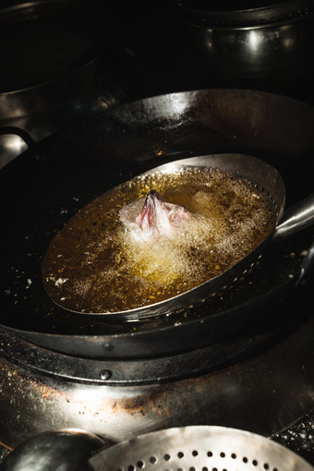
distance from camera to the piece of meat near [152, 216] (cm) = 70.1
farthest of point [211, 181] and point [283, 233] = point [211, 181]
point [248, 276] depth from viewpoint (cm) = 65.2
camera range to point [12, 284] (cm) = 71.2
